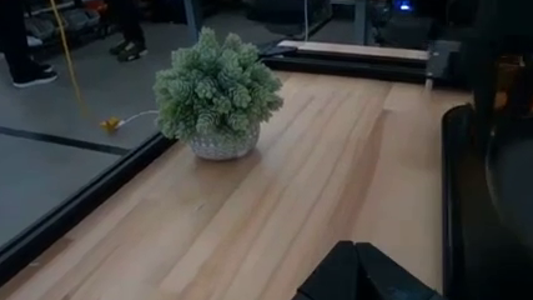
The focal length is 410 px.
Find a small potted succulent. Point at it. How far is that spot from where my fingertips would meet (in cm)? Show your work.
Where the fingertips would meet: pixel (359, 265), depth ≈ 11.0 cm
Small potted succulent: pixel (217, 86), depth ≈ 42.6 cm
Ahead = object depth − fingertip depth = 42.6 − 11.0 = 31.6 cm
Right of the fingertips ≈ -12.0 cm
Down from the fingertips ≈ -13.3 cm
Total distance = √(ahead² + right² + down²) = √(31.6² + (-12.0)² + (-13.3)²) = 36.3 cm
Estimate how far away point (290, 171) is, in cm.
47.7
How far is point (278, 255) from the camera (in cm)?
36.6
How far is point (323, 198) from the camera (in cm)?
43.4
